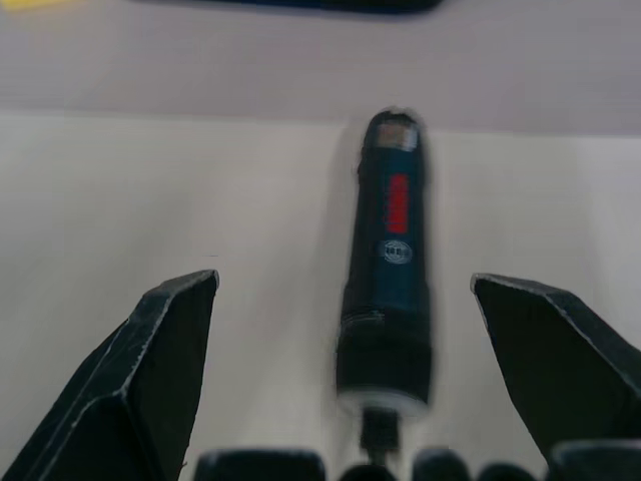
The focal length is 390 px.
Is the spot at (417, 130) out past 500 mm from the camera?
no

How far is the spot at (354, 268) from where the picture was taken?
175 mm

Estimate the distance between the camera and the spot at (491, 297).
95 mm

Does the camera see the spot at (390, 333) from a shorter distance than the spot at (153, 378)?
no

